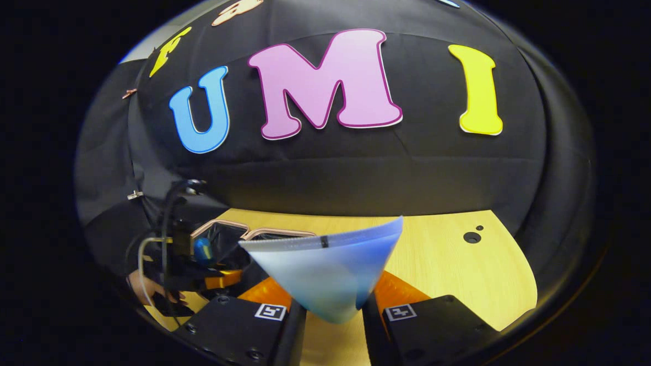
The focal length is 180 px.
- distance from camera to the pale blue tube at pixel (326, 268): 0.063 m
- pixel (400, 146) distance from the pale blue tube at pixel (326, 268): 0.407 m
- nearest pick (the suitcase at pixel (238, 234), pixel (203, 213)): The suitcase at pixel (238, 234)
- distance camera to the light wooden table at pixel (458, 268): 0.272 m
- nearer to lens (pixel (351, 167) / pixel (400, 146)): Pixel (400, 146)
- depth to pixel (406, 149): 0.399 m
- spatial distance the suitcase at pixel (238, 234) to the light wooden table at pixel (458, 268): 0.607 m
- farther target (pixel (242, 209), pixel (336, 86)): Pixel (242, 209)
